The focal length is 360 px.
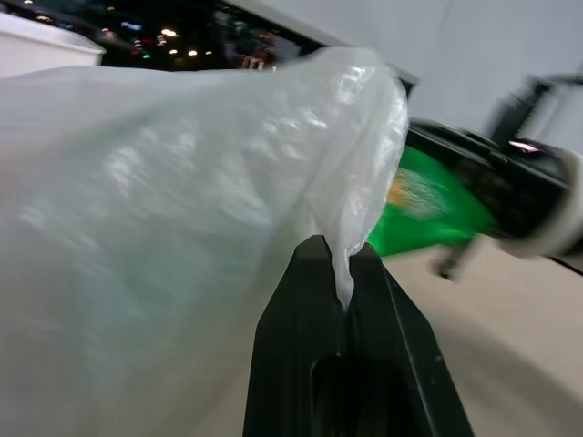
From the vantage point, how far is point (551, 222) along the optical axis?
16.8cm

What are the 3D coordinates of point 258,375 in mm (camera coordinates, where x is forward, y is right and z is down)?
(57, -5, 25)

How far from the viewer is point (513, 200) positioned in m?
0.171

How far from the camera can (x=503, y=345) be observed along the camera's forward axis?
281mm

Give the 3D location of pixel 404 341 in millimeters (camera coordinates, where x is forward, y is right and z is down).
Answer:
(59, 19, 20)

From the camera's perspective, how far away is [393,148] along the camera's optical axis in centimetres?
9.6

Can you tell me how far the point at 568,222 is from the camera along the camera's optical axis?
168mm

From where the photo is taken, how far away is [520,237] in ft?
0.573

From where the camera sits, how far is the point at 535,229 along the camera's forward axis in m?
0.171

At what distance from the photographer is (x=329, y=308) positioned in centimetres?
6.3

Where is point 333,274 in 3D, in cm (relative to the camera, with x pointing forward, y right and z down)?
(7.0, 0.8, 1.1)

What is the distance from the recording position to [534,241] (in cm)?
17.2
